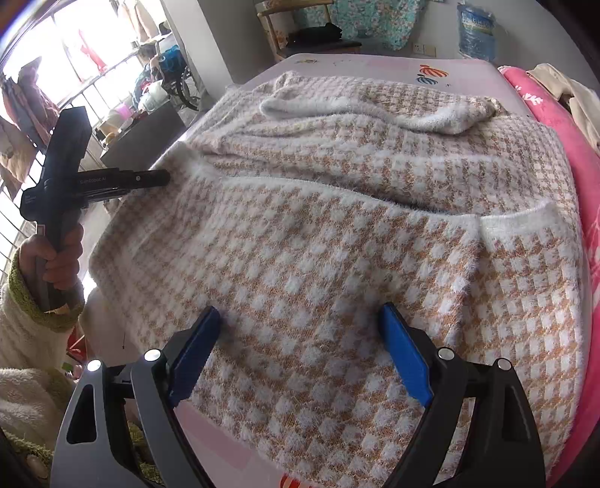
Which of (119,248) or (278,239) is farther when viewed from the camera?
(119,248)

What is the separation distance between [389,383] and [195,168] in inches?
9.82

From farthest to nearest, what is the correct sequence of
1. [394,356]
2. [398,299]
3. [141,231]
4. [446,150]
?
[141,231] → [446,150] → [398,299] → [394,356]

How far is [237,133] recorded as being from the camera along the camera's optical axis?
215 mm

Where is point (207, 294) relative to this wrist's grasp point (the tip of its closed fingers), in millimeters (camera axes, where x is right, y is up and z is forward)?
(-55, 11, 0)

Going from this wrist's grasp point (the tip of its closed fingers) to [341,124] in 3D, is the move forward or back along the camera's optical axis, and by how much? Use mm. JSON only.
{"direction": "forward", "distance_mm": 40}

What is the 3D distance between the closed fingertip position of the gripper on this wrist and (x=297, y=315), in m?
0.024

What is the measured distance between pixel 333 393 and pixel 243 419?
47mm

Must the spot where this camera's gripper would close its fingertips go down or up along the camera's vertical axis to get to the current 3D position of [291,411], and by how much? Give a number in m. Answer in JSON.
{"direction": "down", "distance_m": 0.036}

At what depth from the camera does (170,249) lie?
0.560ft

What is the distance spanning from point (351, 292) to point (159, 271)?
14.5 cm

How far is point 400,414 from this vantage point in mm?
76

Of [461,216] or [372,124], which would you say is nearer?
[461,216]

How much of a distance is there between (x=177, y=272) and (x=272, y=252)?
7.8 centimetres

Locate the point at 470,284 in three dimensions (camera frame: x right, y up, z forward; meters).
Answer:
(0.092, -0.018, 0.098)

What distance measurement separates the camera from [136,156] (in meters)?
1.060

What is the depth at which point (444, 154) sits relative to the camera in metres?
0.141

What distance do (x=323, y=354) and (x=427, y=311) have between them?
0.192 ft

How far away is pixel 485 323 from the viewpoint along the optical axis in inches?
3.63

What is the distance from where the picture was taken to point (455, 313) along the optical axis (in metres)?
0.095

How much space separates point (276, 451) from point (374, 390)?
57 millimetres

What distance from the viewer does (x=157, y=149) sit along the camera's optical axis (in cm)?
113.6

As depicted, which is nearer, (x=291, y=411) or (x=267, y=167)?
(x=291, y=411)

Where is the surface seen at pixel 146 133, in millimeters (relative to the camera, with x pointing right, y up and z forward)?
(-905, 699, 1033)

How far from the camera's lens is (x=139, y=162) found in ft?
3.575

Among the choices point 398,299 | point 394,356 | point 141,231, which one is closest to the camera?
point 394,356

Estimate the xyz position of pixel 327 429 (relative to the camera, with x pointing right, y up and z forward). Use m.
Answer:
(0.013, -0.079, 0.080)
